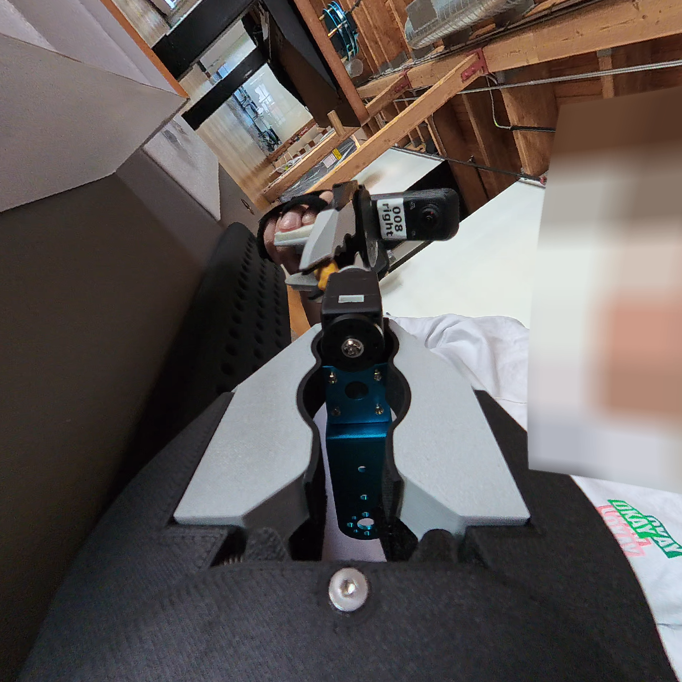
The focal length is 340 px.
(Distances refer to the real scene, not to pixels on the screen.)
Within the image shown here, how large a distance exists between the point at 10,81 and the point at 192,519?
0.443ft

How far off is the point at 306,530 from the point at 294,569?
0.142 m

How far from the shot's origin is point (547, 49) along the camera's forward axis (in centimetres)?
262.5

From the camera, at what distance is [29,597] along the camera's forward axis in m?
0.095

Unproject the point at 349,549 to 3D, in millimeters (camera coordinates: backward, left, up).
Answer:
(-245, -7, -156)

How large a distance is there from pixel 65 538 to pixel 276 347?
194mm

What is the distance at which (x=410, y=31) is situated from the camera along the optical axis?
4180 mm

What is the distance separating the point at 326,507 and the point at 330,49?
1.027 m

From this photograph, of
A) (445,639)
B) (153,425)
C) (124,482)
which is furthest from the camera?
(153,425)

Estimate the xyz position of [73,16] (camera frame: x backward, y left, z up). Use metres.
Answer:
(-0.233, 0.168, 0.205)

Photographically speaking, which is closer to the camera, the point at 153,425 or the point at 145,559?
the point at 145,559

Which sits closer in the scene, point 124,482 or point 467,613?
point 467,613

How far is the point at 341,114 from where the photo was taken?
1.076 m

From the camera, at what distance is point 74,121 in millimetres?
159

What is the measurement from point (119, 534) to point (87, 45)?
31.6cm

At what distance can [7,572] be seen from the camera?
9.5 centimetres

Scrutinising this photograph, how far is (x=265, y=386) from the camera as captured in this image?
98mm

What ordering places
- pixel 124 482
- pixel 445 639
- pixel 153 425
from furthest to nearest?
pixel 153 425
pixel 124 482
pixel 445 639

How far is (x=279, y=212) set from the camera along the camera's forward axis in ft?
1.050

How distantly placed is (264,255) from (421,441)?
1.001ft

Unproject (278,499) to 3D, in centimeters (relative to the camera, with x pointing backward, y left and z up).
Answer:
(-6.7, 1.2, -3.2)

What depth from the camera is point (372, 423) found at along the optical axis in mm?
117
